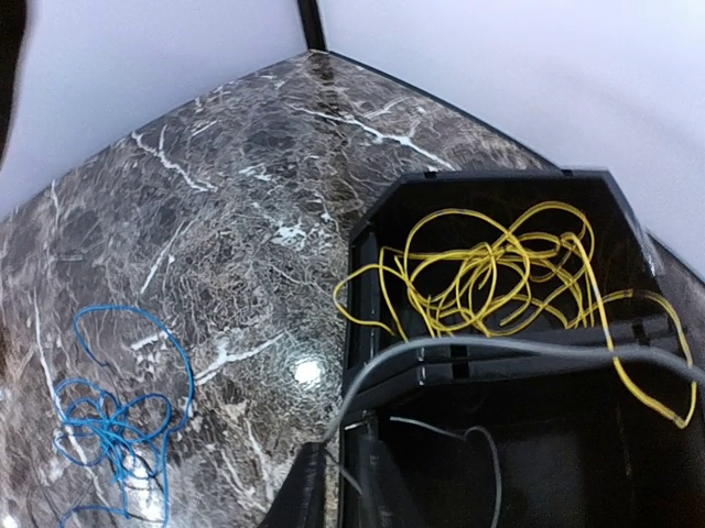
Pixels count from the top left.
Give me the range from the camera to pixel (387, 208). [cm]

23.2

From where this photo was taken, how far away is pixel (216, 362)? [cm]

24.8

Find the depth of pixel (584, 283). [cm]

22.3

